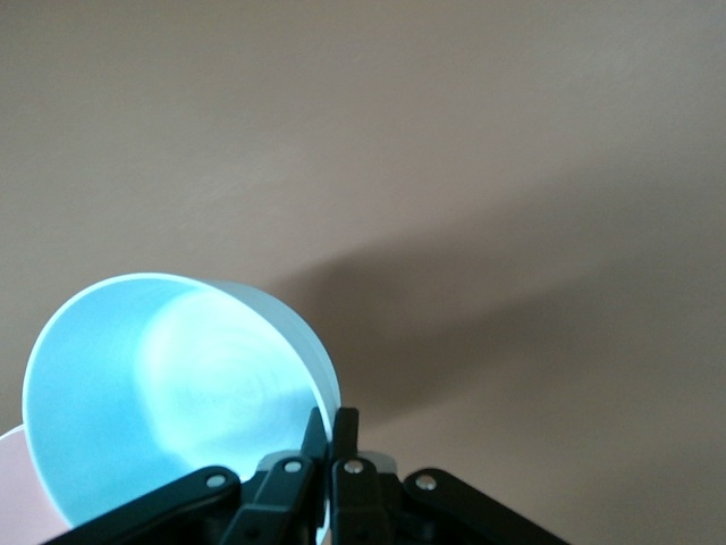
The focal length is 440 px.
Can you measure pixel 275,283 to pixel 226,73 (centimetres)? Roughly 14.2 cm
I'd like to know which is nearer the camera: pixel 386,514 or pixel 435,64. Pixel 386,514
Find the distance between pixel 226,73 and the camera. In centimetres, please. Roughly 28.7 cm
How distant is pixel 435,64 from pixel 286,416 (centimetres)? Roughly 23.4 cm
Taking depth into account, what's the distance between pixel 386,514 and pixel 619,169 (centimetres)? Roughly 28.5 cm
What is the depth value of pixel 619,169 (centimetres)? Roughly 29.1 cm
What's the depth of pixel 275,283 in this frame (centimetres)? Roughly 30.3 cm
